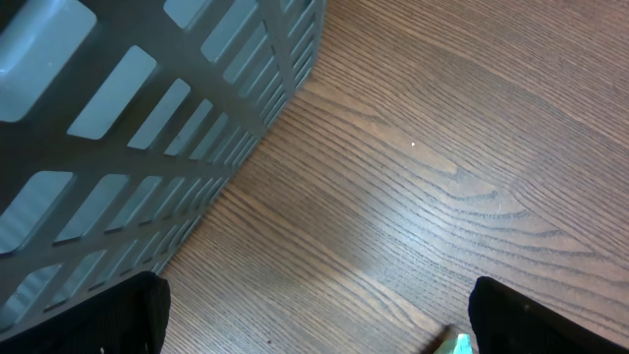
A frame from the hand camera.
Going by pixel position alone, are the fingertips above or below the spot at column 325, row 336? Above
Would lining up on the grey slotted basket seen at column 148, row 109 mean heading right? No
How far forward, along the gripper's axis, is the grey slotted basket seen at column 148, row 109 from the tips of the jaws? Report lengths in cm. 3.8
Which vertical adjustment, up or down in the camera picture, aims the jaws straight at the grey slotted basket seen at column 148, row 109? up
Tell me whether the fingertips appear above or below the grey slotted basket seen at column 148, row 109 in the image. Below
